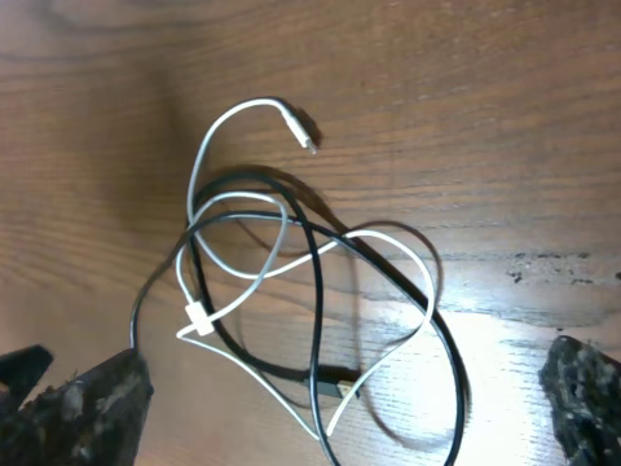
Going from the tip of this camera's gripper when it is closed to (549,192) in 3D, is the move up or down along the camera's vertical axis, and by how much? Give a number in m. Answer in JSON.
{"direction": "up", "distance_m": 0.054}

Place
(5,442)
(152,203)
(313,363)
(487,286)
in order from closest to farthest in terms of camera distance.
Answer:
(5,442) → (487,286) → (313,363) → (152,203)

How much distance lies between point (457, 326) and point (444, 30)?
155 millimetres

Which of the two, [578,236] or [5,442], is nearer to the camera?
[5,442]

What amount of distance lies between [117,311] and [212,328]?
12.0 cm

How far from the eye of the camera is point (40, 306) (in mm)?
474

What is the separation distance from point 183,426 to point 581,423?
15.35 inches

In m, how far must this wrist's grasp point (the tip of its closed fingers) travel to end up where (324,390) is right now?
0.208

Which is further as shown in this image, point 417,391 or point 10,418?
point 417,391

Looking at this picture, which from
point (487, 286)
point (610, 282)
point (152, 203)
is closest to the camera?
point (610, 282)

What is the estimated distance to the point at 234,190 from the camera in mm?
288

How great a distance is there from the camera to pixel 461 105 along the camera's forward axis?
0.202 metres

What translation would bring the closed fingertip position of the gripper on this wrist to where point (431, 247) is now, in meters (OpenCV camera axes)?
(0.061, -0.026, 0.133)

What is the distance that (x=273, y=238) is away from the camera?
0.931ft

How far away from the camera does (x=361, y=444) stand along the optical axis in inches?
11.38

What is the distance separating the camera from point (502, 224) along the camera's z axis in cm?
20.6

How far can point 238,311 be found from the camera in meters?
0.319

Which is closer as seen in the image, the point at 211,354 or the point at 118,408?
the point at 118,408

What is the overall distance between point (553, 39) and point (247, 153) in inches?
7.14

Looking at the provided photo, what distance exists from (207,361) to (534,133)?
0.958ft

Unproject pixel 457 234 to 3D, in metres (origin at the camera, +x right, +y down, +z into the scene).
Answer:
(0.078, 0.001, 0.219)

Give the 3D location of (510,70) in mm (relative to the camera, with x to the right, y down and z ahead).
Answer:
(92, -75, 187)

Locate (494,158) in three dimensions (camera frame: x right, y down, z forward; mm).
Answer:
(90, -36, 200)

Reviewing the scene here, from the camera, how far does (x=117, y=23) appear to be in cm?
30.9

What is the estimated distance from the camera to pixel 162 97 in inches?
11.96

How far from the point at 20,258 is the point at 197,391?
0.263 meters

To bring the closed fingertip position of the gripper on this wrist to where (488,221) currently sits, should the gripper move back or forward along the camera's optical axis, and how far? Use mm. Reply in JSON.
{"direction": "forward", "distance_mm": 114}
